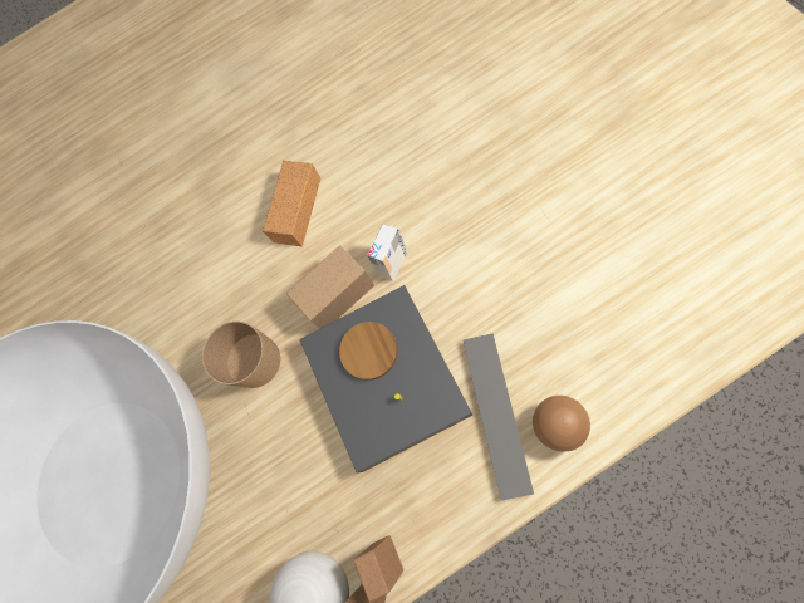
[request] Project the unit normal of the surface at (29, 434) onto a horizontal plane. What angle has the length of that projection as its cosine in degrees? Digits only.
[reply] 56
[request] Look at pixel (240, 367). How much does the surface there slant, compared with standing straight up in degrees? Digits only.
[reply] 90
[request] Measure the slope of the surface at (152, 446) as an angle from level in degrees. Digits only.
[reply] 0
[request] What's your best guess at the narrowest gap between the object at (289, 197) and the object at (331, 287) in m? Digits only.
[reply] 0.046
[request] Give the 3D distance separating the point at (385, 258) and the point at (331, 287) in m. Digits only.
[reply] 0.052
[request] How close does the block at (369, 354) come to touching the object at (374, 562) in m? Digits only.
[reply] 0.052
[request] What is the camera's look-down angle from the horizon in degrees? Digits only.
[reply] 71
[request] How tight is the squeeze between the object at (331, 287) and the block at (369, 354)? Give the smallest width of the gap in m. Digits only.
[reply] 0.004
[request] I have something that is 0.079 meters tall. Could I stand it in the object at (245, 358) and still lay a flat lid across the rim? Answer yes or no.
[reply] no
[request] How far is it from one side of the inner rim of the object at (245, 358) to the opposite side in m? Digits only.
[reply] 0.051
